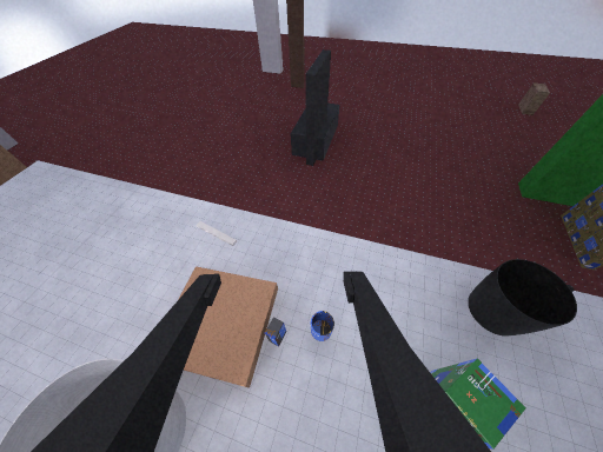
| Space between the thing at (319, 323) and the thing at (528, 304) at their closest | 218 millimetres |
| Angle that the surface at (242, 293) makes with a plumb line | 90 deg |
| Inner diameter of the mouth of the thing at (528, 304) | 87 millimetres |
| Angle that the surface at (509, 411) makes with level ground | 0 deg |
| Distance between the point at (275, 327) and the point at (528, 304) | 386 millimetres |
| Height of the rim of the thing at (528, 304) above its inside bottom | 80 millimetres |
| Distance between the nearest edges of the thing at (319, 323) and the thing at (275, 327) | 37 millimetres |
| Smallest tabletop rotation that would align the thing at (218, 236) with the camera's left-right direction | 30 deg |
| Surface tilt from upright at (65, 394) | 5 deg |
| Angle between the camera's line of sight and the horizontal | 54 deg |
